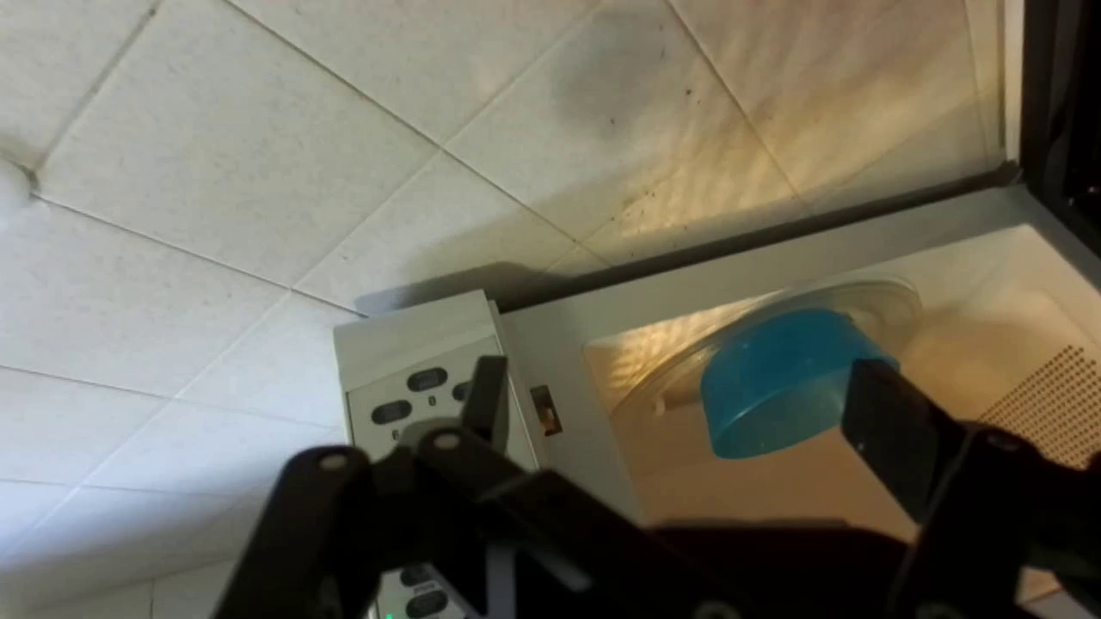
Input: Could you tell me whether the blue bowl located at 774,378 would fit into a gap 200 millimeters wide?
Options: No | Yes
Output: Yes
